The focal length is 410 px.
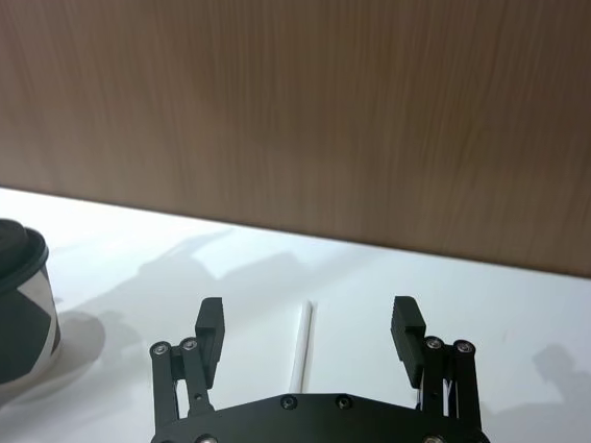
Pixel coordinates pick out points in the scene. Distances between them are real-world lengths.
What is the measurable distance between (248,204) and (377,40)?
0.224 m

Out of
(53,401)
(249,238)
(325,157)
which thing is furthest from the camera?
(249,238)

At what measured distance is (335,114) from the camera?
391 mm

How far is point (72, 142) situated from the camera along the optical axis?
0.512 meters

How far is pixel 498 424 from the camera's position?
0.272 metres

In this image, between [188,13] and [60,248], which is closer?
[188,13]

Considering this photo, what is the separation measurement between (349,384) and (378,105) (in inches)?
9.43

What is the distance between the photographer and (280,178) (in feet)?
1.461

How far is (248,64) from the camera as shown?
393 millimetres

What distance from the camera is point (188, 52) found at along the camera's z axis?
406 millimetres

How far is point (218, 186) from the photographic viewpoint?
1.560 feet

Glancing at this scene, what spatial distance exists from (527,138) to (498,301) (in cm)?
14.4

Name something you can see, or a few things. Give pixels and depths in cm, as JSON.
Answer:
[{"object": "straw", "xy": [302, 343], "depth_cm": 32.7}]

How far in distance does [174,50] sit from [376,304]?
318 mm

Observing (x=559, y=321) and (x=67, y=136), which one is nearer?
(x=559, y=321)

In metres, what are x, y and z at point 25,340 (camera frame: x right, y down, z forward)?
(-0.184, 0.081, 0.271)

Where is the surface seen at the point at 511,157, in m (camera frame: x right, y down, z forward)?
(0.189, -0.056, 0.363)

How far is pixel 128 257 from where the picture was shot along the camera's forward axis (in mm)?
431
